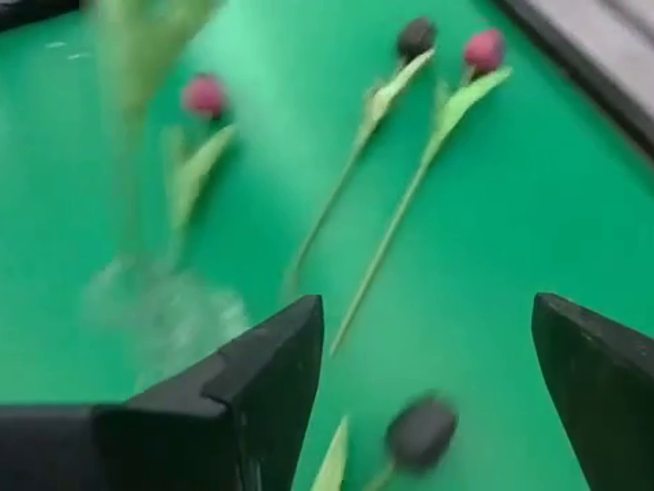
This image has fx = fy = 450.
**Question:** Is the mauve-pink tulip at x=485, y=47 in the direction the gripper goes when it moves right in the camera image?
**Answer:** yes

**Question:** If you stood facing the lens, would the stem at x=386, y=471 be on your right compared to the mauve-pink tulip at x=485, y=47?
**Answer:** yes

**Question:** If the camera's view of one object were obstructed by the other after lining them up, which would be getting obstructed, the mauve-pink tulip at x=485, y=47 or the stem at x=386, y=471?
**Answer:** the mauve-pink tulip

